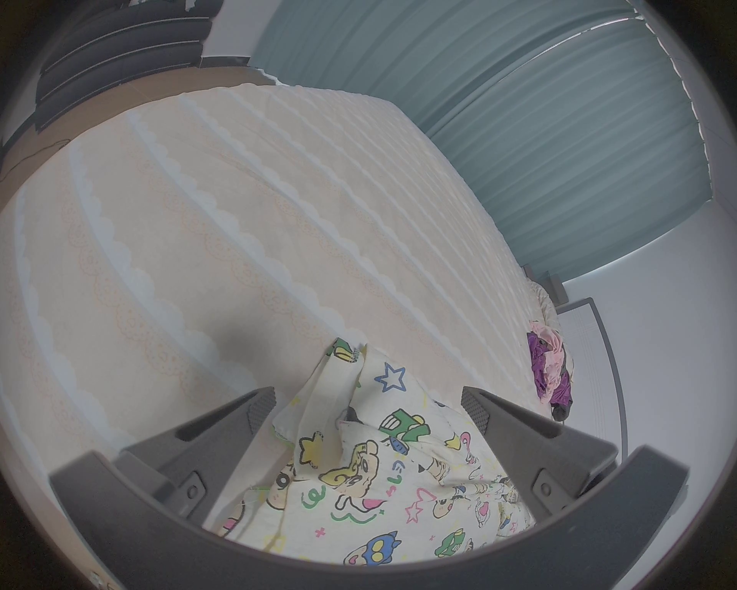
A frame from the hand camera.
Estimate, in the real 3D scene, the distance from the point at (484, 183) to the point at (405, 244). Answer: approx. 139.7 centimeters
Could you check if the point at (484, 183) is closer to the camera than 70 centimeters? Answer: no
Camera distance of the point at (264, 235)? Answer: approx. 15.0 centimeters
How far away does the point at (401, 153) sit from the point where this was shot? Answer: approx. 45.2 centimeters
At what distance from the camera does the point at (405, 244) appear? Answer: approx. 27.7 centimeters
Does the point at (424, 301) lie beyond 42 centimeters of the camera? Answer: no
